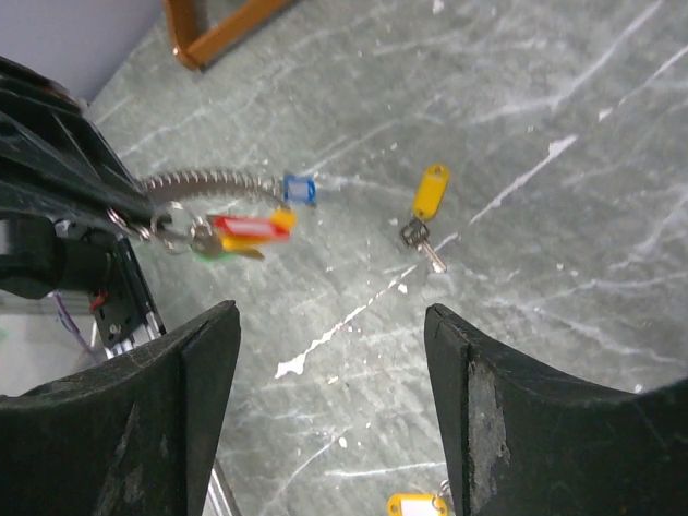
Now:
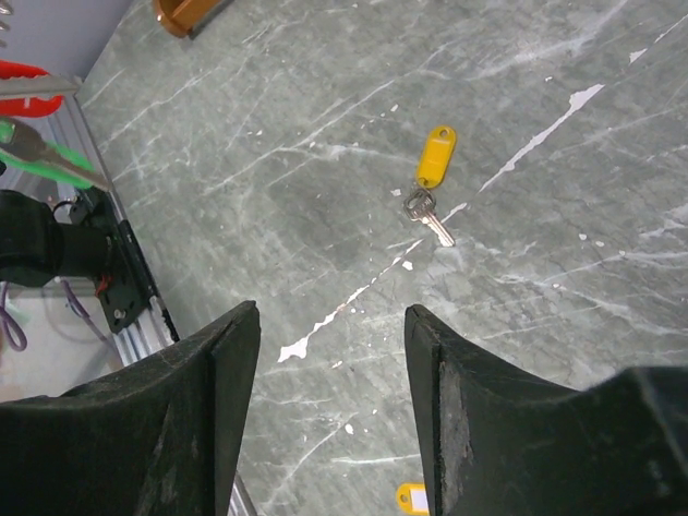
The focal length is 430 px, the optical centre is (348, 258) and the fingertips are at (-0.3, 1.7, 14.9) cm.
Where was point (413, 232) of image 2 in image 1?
[408, 259]
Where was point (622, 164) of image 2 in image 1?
[592, 205]
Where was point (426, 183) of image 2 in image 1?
[421, 214]
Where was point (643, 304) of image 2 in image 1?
[612, 327]
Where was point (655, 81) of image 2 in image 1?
[620, 136]
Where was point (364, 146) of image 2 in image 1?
[365, 179]
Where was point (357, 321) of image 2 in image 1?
[353, 339]
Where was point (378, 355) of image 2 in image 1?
[373, 371]
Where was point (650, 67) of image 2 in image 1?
[615, 124]
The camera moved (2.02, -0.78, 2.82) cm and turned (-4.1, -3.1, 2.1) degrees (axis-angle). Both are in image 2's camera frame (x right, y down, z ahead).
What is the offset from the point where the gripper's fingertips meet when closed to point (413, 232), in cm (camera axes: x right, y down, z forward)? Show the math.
In image 1: (408, 259)
Lens distortion: small
Corrected for the turn = (408, 259) rotated by (4.1, 3.1, -2.1) degrees = (432, 225)
Shift in x = 432 - 413 = 19 px
Pixels from centre = 432 - 348 = 84 px
Depth = (focal length * move right - pixels from centre * move ahead) / shift = (430 * 2.02 - 84 * 2.82) / 19 = (868.6 - 236.88) / 19 = 631.72 / 19 = 33.2 cm
Right of the camera = (x - centre x) * depth / focal length = (413 - 348) * 33.2 / 430 = 5.0 cm
Down from the camera = (y - centre y) * depth / focal length = (232 - 258) * 33.2 / 430 = -2.0 cm
From the fingertips = (right, down, depth) - fingertips = (5.0, -2.0, 33.2) - (-0.3, 1.7, 14.9) = (5.3, -3.7, 18.3) cm
Between the fingers? no
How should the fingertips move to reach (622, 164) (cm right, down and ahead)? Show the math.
In image 1: (592, 205)
Lens distortion: small
Corrected for the turn = (592, 205) rotated by (4.1, 3.1, -2.1) degrees = (624, 161)
Shift in y = 161 - 164 = -3 px, too small to triangulate
Depth by eye ≈ 26.6 cm
Right of the camera ≈ 17.2 cm
Down from the camera ≈ -5.9 cm
From the fingertips = (right, down, depth) - fingertips = (17.2, -5.9, 26.6) - (-0.3, 1.7, 14.9) = (17.5, -7.6, 11.7) cm
Between the fingers? no
